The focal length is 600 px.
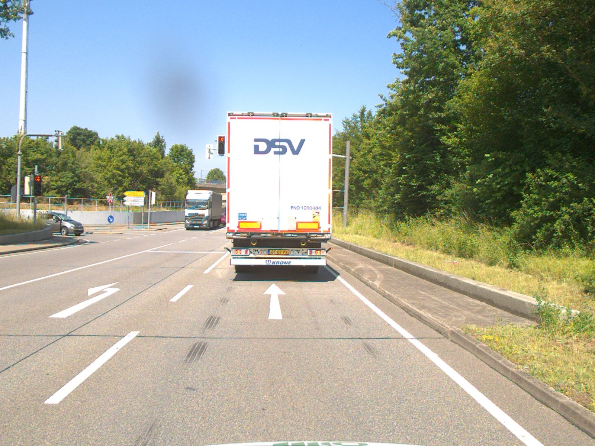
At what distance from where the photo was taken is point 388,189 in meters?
34.1

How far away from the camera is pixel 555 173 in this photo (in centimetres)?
1629

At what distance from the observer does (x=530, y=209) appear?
46.0 ft

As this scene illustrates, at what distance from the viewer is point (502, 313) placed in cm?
945

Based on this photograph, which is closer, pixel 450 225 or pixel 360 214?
pixel 450 225

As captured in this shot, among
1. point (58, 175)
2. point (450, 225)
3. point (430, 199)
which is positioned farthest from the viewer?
point (58, 175)

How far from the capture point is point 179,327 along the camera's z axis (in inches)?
336

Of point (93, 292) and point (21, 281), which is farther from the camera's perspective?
point (21, 281)

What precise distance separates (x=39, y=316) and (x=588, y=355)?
7.76 metres

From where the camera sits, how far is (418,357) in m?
6.90

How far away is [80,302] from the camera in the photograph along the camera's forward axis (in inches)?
429

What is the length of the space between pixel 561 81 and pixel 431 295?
7364 mm

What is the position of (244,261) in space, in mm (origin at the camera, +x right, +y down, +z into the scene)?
(-1469, 1025, 16778)

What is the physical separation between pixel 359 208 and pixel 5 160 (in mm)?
39592

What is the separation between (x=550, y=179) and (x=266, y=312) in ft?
27.9

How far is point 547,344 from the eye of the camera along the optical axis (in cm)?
702

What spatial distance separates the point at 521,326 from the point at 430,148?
62.2ft

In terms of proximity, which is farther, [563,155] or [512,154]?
[512,154]

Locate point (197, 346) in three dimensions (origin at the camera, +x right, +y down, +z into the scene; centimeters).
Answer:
(-121, 143, 728)

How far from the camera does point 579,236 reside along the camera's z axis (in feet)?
43.1

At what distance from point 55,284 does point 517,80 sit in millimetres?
12277

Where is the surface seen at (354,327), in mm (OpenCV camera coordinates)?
(843, 1468, 8878)

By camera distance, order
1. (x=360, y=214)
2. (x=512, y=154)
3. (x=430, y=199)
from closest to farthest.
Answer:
1. (x=512, y=154)
2. (x=430, y=199)
3. (x=360, y=214)
